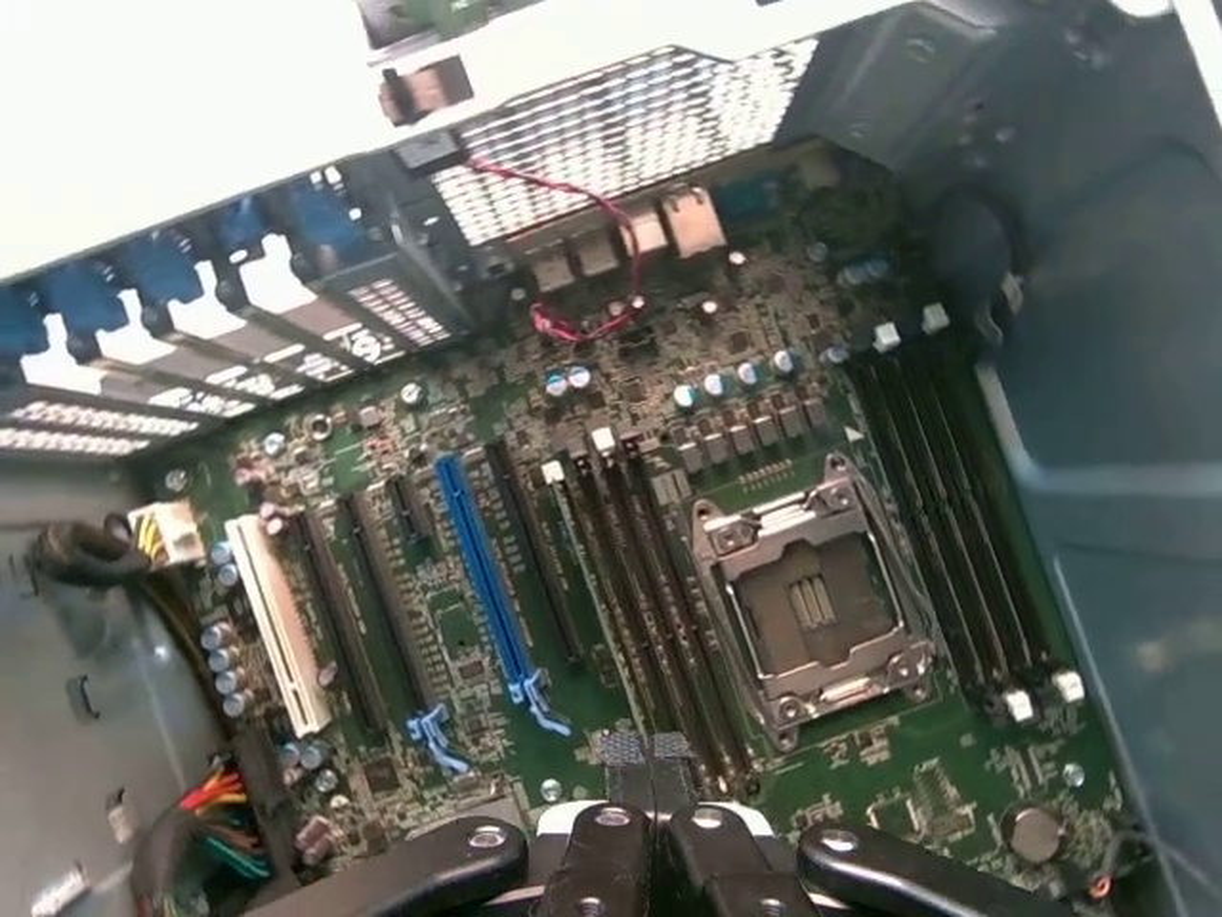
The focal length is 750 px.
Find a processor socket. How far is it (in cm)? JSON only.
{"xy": [816, 610], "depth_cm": 29.6}
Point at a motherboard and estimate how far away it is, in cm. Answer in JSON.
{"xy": [715, 533], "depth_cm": 29.2}
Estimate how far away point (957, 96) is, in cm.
20.6
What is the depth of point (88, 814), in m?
0.225
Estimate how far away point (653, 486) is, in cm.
29.8
